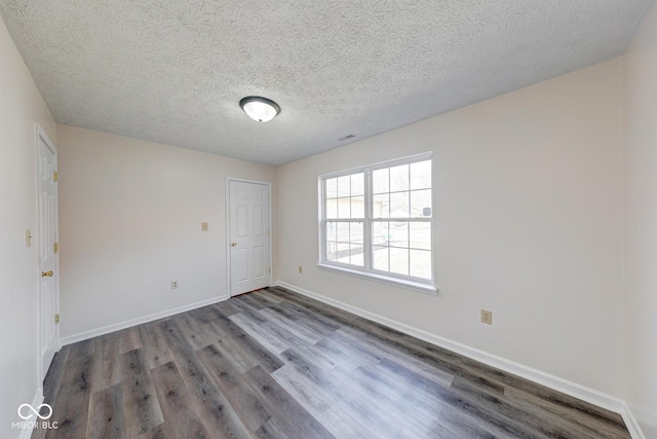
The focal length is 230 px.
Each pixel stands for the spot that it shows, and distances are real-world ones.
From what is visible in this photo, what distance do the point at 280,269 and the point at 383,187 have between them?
100.0 inches

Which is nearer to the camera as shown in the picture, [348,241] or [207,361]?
[207,361]

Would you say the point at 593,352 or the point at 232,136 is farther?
the point at 232,136

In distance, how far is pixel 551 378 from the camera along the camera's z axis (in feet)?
5.72

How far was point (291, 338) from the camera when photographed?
8.18 ft

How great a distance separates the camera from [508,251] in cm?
193

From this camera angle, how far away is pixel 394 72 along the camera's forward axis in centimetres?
164

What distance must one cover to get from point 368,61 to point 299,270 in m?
3.21

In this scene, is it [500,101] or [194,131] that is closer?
[500,101]

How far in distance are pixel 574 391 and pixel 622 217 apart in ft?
4.16

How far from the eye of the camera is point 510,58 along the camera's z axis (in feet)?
4.93

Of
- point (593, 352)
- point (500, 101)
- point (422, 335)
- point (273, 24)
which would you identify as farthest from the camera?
point (422, 335)

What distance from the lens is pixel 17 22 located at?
120 cm

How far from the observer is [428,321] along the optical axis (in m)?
2.39

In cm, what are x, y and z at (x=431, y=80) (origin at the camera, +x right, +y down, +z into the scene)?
(78, -105, 173)

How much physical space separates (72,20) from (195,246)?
2693 millimetres

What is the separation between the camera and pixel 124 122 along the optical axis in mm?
2426

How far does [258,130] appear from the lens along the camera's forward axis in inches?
105

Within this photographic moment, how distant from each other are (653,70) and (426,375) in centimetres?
232

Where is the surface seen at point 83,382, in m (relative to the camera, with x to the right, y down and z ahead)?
(-1.98, 1.32, 1.86)

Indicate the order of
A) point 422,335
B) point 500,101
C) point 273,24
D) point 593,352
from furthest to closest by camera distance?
point 422,335
point 500,101
point 593,352
point 273,24

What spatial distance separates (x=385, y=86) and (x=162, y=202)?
3082 millimetres

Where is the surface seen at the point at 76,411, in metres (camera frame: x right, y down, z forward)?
(-1.74, 1.32, 1.59)
